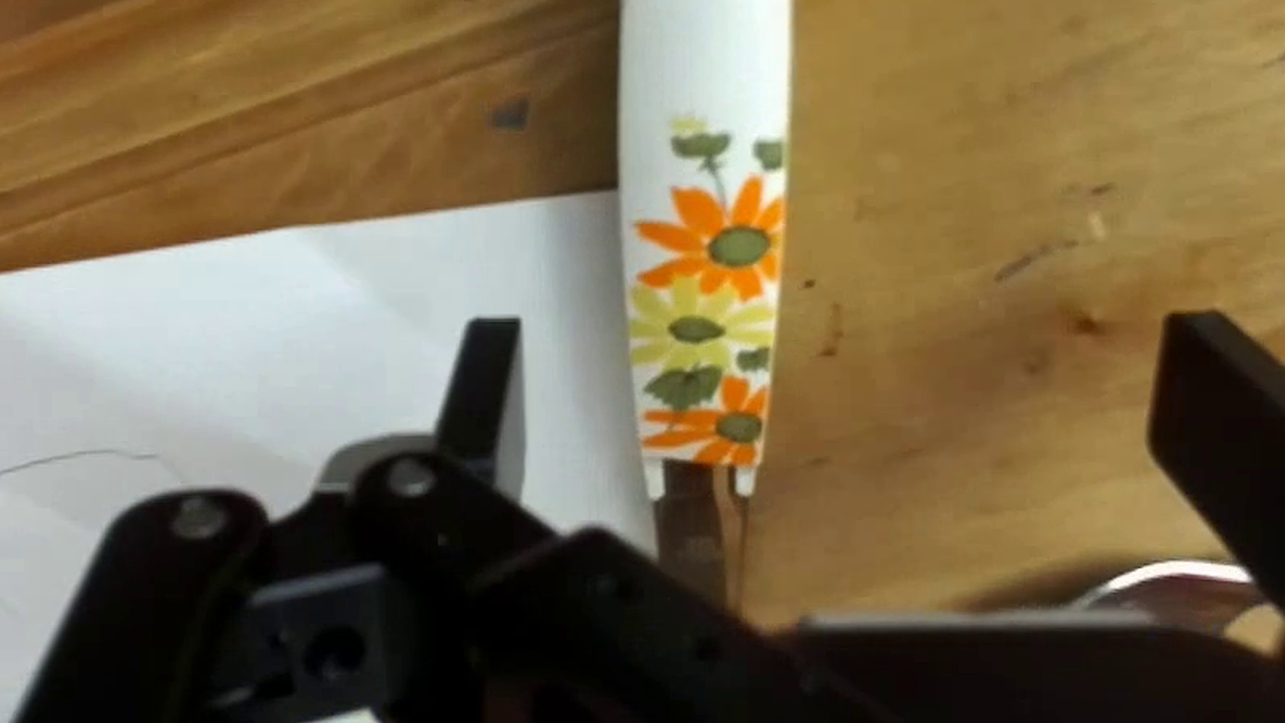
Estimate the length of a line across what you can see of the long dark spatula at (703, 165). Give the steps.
Real span ≈ 2.1 cm
Edge pixels: (618, 164), (788, 166)
Span in the image = sqrt((788 - 618)^2 + (166 - 164)^2) = 170 px
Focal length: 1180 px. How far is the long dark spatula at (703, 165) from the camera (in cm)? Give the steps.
Distance from the camera = focal length * real span / span in the image = 1180 * 2.1 / 170 = 14.6 cm
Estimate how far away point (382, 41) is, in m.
0.164
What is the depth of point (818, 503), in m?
0.218
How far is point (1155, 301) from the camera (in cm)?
18.5
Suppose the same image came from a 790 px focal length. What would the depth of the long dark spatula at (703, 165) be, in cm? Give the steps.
Distance from the camera = focal length * real span / span in the image = 790 * 2.1 / 170 = 9.8 cm
